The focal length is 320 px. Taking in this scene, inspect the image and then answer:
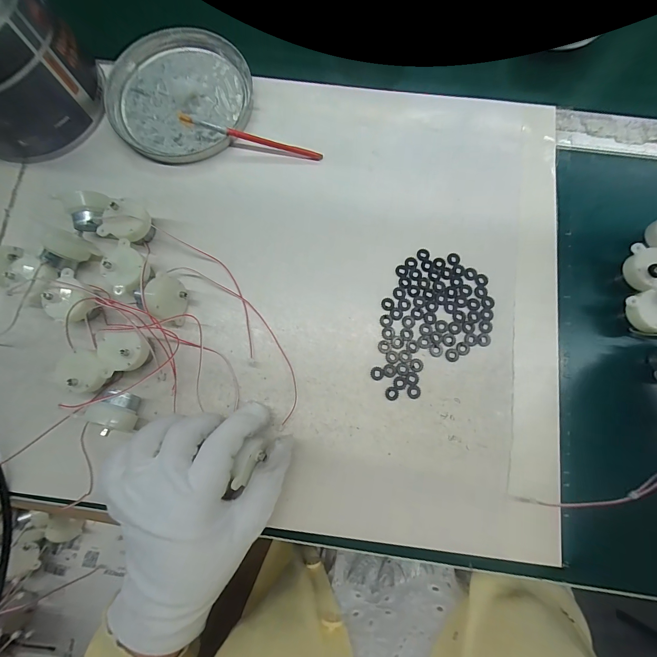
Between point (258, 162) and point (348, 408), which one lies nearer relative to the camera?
point (348, 408)

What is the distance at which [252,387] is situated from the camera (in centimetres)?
25.2

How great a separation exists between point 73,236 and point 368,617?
1.147 ft

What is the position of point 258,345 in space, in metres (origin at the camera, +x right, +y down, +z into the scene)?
(-0.056, 0.014, 0.258)

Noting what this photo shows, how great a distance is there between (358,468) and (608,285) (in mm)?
258

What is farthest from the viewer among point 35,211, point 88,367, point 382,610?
point 35,211

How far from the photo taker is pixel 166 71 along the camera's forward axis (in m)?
0.308

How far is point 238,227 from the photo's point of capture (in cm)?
27.9

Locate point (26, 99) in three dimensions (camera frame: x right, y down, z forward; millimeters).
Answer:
(-240, -182, 256)

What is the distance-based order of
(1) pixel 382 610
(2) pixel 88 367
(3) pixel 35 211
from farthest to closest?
(3) pixel 35 211, (2) pixel 88 367, (1) pixel 382 610

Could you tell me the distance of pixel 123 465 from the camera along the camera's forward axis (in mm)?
204

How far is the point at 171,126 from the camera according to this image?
29.7 centimetres

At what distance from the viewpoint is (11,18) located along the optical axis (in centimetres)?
21.7

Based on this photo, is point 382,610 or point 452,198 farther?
point 452,198

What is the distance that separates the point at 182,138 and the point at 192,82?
0.171ft

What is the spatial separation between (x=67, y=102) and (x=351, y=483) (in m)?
0.387

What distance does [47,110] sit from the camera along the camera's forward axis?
265mm

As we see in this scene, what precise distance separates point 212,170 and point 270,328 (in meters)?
0.155

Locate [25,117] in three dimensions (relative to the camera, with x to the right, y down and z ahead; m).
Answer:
(-0.248, -0.173, 0.263)

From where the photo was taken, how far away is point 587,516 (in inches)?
9.24

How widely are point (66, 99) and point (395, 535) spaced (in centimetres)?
43.2

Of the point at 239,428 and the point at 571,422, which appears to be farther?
the point at 571,422

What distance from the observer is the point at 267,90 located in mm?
303
